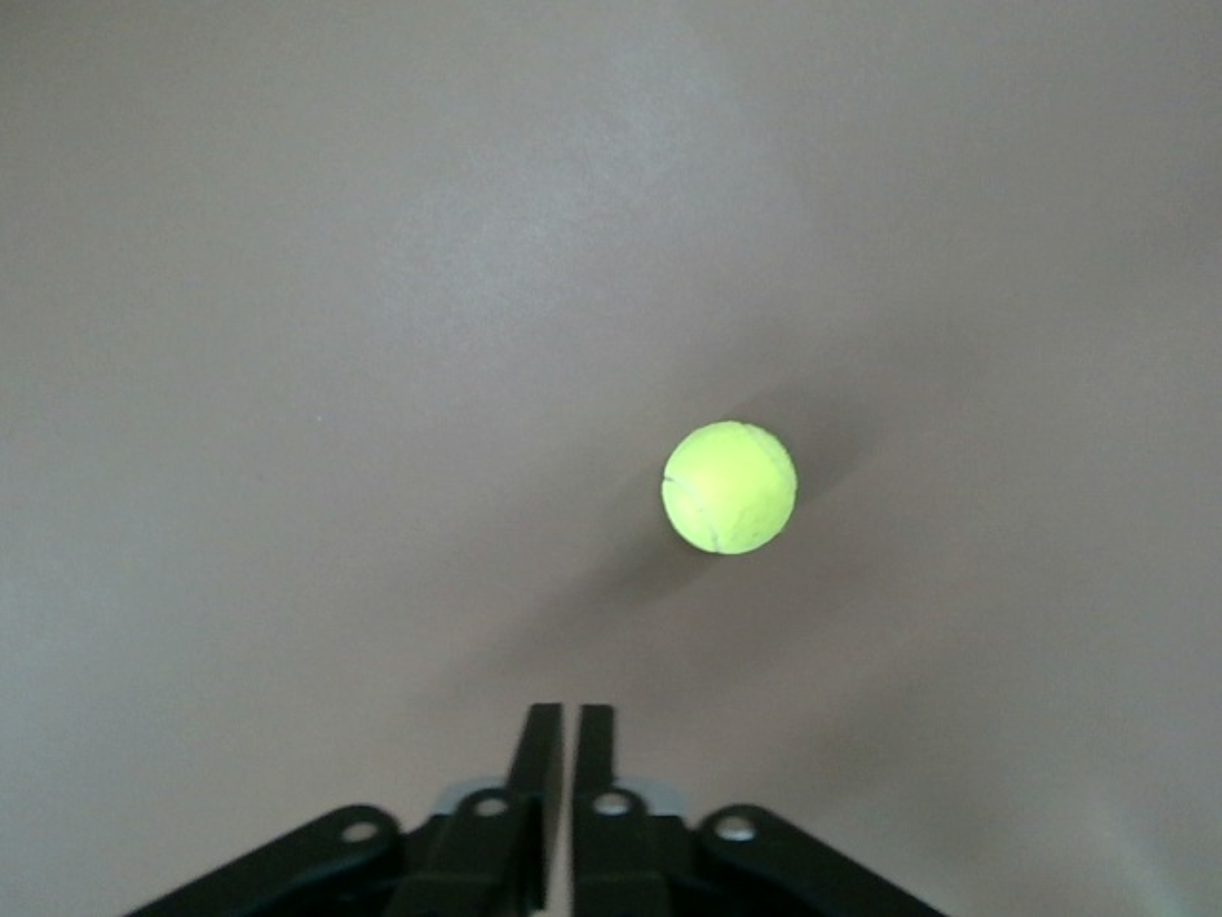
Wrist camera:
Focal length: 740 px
Measured across, the ball at (728, 488) comes to 6.6 centimetres.
